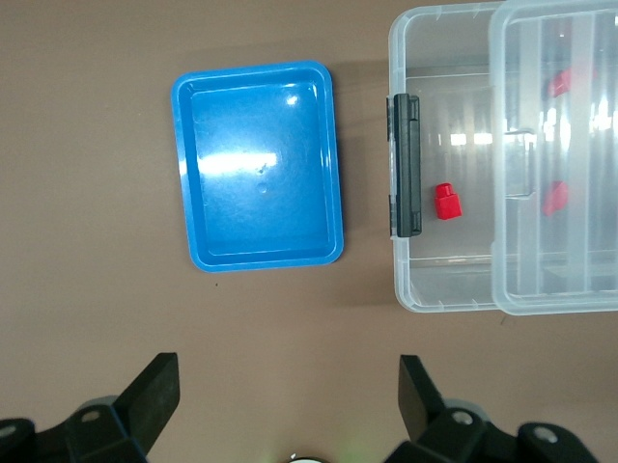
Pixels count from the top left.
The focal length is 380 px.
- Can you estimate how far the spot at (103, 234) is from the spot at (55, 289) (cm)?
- About 14.4 centimetres
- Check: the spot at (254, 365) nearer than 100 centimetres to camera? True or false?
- True
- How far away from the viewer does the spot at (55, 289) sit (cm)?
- About 68.7 centimetres
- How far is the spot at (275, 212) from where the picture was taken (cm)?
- About 65.4 centimetres
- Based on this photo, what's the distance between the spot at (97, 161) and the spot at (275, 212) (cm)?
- About 32.7 centimetres
